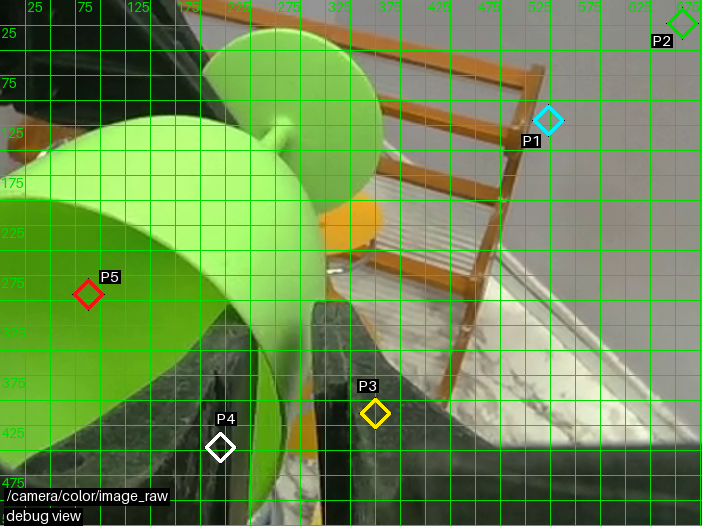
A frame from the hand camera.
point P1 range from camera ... 30.8 inches
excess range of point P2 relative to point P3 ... 20.7 inches
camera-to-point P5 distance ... 7.5 inches
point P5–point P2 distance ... 22.8 inches
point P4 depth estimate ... 3.7 inches
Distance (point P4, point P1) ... 29.2 inches
